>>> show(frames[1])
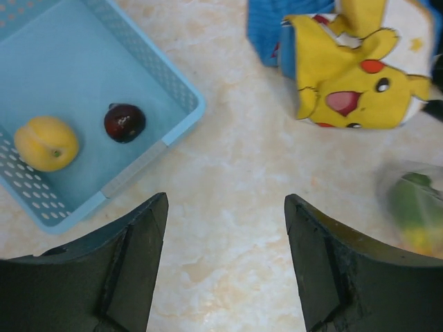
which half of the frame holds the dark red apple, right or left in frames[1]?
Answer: left
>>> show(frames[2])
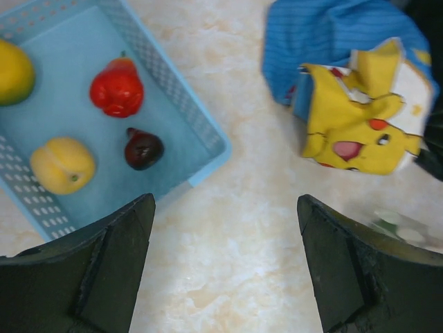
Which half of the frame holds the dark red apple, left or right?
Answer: left
